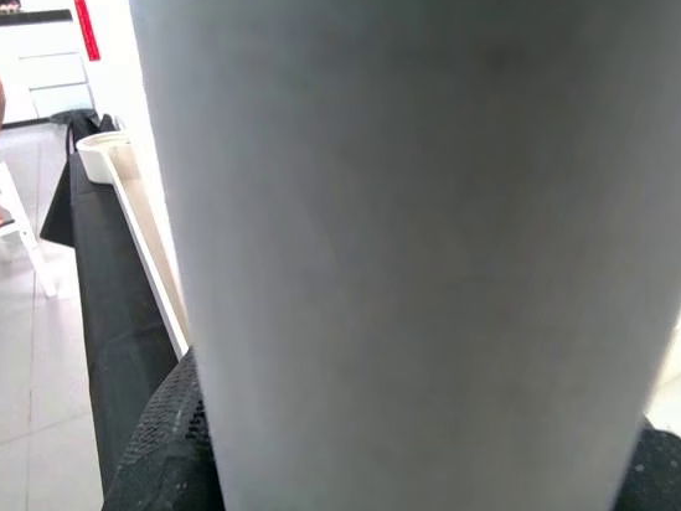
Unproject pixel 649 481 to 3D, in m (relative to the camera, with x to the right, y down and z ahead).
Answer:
(0.038, 0.028, 0.065)

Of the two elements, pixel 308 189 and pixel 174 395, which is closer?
pixel 308 189

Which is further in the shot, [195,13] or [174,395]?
[174,395]

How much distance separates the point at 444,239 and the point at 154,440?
4.5 cm

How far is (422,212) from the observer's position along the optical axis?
43 millimetres

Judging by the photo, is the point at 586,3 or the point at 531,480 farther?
the point at 531,480

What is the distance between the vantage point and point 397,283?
46mm

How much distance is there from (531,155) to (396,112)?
0.011 m

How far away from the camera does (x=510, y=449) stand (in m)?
0.055

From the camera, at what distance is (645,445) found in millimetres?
68

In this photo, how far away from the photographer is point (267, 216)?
0.152ft

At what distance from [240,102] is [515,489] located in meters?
0.051

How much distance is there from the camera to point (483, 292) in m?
0.046

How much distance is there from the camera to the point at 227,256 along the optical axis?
51 mm

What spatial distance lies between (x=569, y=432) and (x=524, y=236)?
0.026 meters

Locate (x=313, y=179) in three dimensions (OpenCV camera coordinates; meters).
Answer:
(-0.002, -0.007, 0.043)

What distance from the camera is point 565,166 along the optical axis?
41 millimetres

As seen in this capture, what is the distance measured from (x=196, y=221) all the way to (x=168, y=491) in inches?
1.28

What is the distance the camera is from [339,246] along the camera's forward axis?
0.045 m

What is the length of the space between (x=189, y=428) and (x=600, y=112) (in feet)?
0.191

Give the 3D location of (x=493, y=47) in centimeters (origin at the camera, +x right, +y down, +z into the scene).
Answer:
(1.1, -1.5, 3.7)
